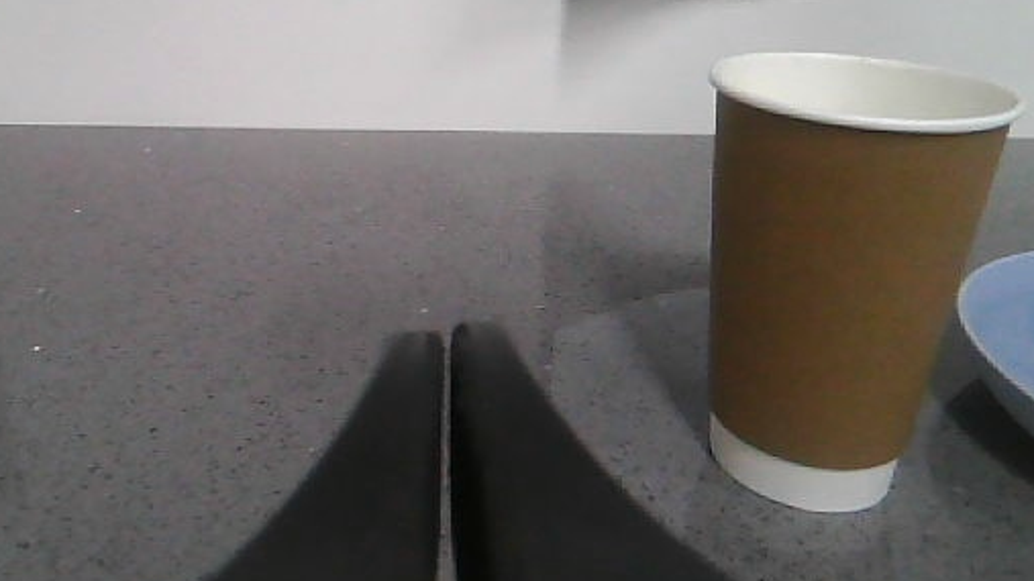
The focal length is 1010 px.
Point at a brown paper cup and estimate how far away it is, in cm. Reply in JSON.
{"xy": [855, 164], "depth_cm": 27.7}
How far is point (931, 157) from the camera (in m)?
0.27
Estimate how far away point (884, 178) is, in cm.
27.6
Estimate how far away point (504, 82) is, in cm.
71.3
